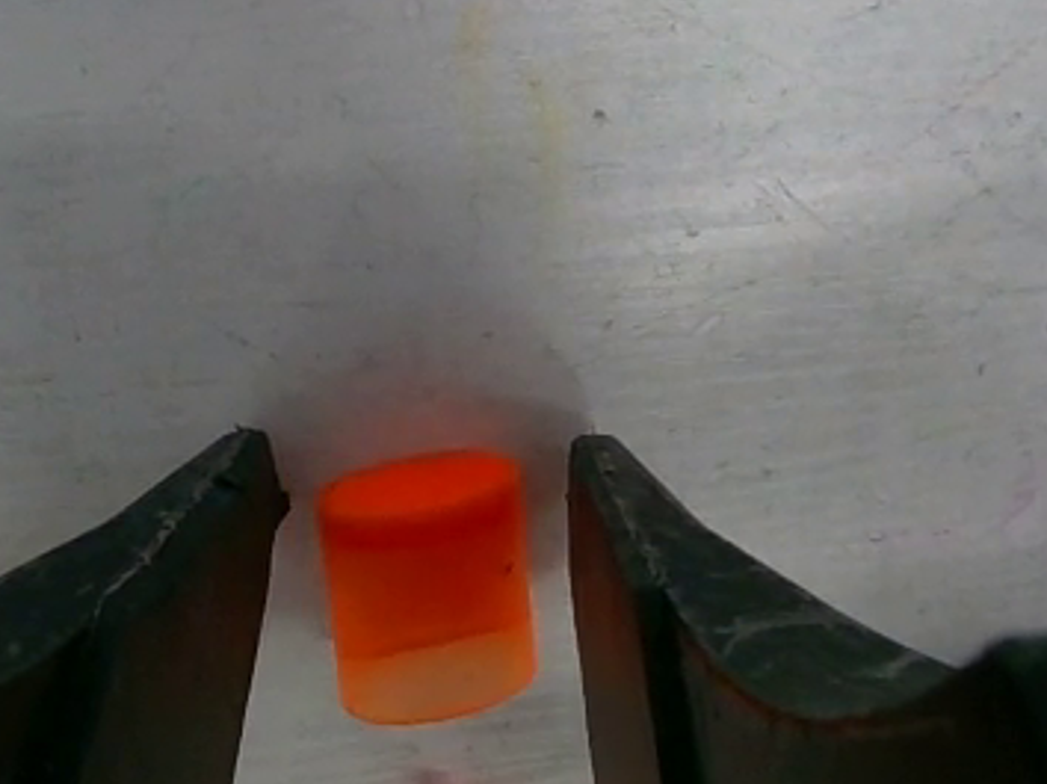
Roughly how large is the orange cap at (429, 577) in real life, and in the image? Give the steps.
Actual size ≈ 3.3 cm
Edges: (414, 459), (447, 718)
Size in the image = sqrt((447 - 414)^2 + (718 - 459)^2) = 261 px
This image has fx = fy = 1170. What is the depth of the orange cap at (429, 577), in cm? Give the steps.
Depth = focal length * actual size / size in the image = 1170 * 3.3 / 261 = 14.8 cm
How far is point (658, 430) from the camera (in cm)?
15.4
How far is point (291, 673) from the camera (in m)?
0.163
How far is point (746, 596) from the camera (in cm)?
9.1
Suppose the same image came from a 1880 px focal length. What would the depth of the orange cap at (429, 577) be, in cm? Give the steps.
Depth = focal length * actual size / size in the image = 1880 * 3.3 / 261 = 23.8 cm
